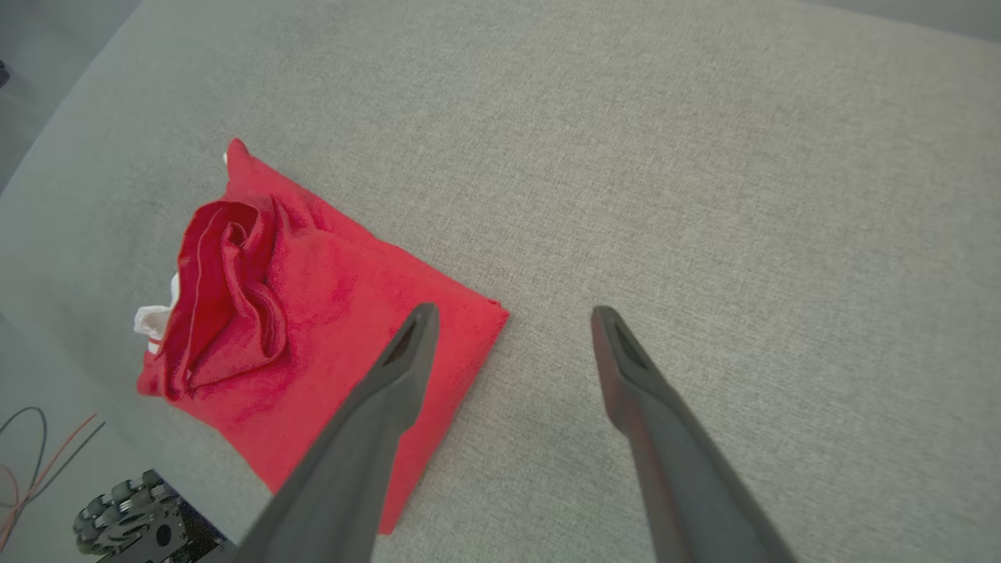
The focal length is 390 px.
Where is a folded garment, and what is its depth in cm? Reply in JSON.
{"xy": [313, 337], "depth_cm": 22.1}
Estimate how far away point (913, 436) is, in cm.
16.7
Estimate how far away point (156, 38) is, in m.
0.398
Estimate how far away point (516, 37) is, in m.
0.282
